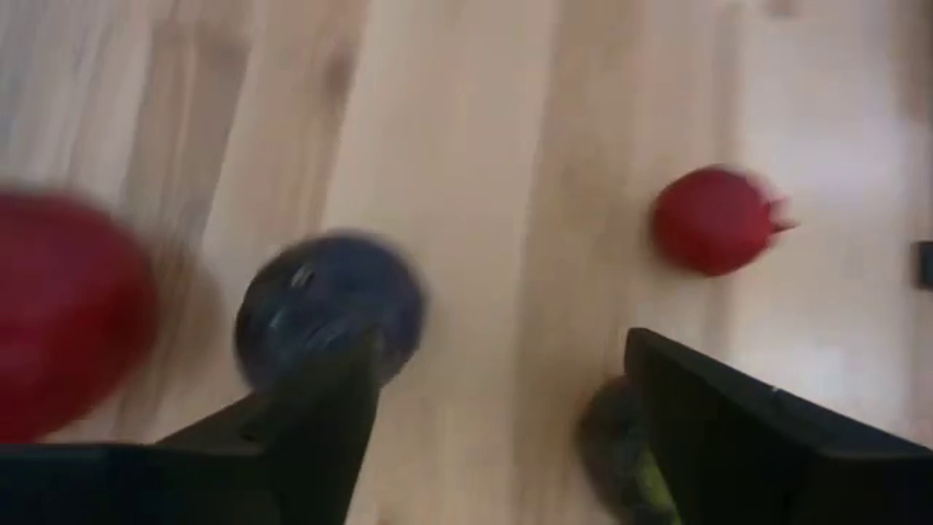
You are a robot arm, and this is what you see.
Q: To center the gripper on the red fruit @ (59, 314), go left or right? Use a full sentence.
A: To line up with the red fruit @ (59, 314), the gripper must shift left.
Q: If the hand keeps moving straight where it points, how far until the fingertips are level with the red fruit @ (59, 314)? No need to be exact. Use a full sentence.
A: The remaining forward travel before the fingers are even with the red fruit @ (59, 314) is 2 centimeters.
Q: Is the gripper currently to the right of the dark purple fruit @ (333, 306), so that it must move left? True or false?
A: true
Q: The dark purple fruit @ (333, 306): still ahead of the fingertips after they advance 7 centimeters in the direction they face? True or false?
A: false
